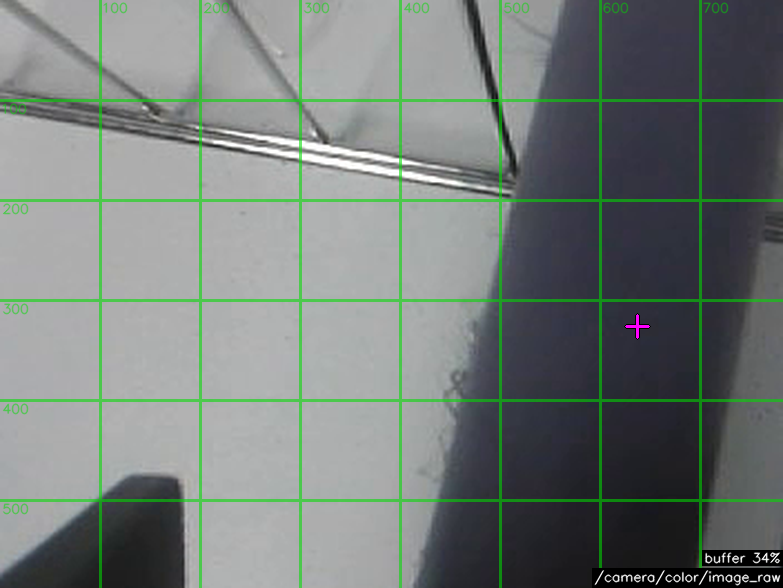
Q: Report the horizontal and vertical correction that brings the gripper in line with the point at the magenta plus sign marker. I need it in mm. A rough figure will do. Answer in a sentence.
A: Adjust 17 mm to the right and 23 mm up.
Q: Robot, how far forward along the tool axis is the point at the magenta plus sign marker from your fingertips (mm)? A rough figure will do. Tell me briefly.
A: About 9 mm along the axis.
